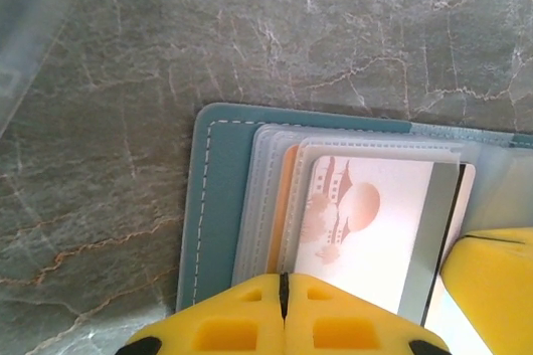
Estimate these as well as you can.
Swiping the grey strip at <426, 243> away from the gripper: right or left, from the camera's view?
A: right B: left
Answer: A: right
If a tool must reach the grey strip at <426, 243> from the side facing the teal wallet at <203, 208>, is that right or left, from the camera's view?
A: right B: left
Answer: B: left
